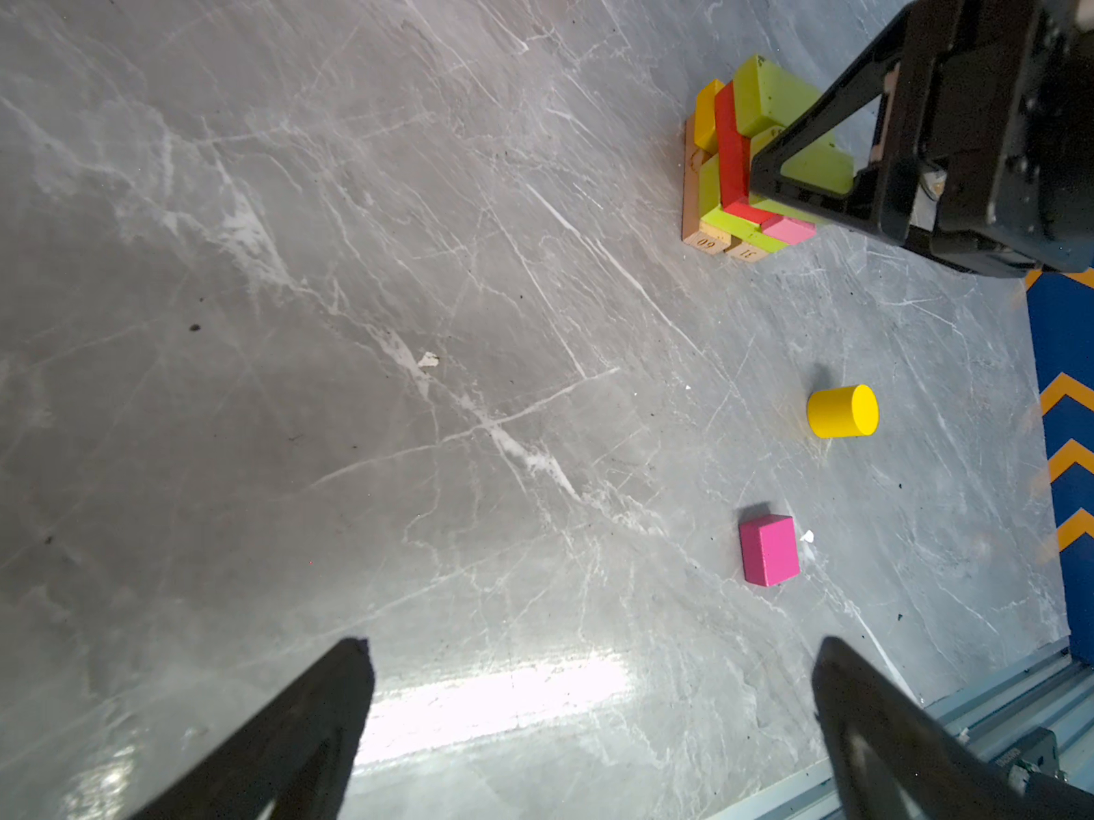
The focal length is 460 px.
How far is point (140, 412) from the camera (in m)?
0.136
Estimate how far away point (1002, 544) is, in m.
0.447
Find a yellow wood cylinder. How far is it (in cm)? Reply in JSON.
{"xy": [842, 412], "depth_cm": 28.6}
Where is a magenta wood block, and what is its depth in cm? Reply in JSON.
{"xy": [770, 551], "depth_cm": 25.1}
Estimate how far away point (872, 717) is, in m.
0.076
